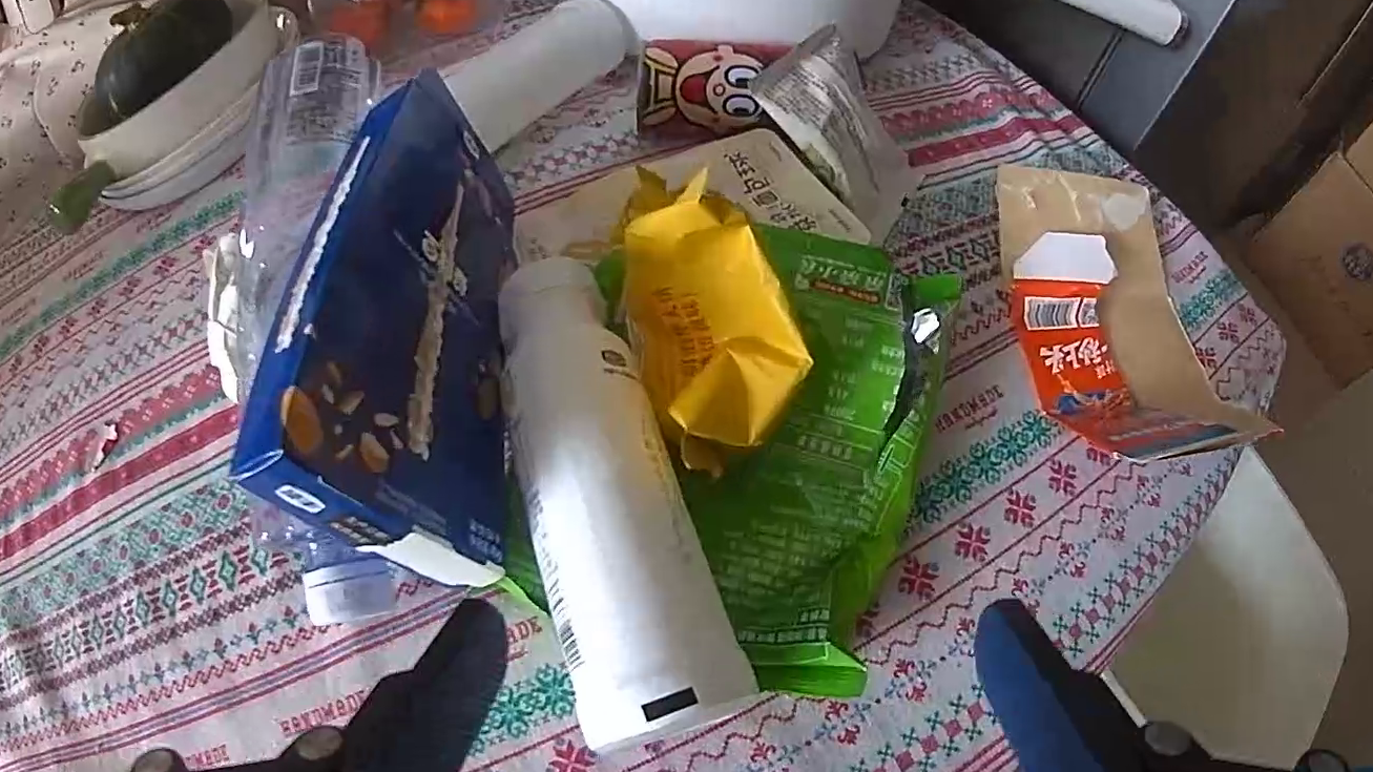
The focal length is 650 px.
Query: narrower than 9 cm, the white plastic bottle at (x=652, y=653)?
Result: yes
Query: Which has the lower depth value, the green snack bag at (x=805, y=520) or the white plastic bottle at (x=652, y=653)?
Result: the white plastic bottle
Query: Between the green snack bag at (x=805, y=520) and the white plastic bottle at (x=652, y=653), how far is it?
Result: 0.082 m
